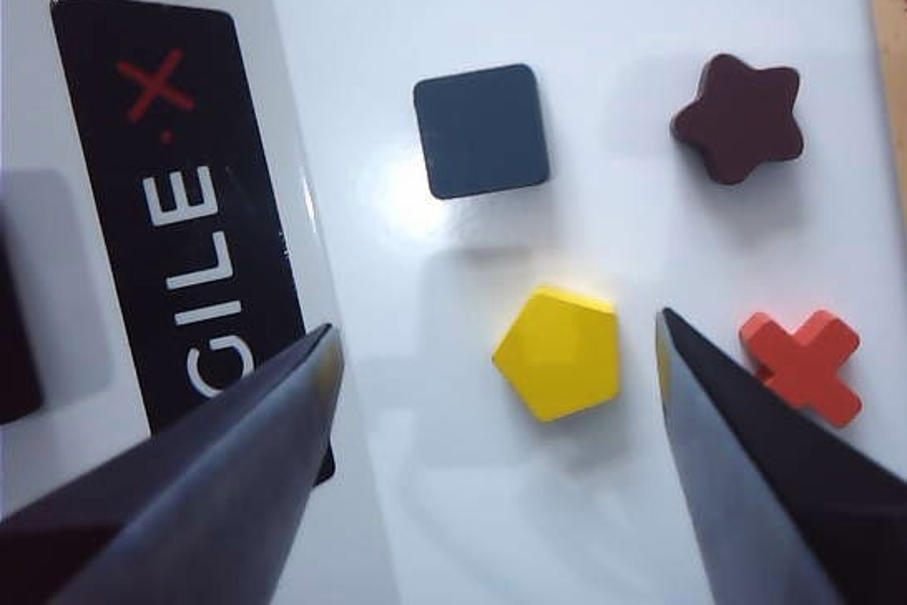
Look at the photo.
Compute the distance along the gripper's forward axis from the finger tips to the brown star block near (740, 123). 68 mm
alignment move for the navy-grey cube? left by 7 mm, up by 19 mm
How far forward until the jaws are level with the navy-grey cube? 73 mm
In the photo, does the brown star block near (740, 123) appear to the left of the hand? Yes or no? no
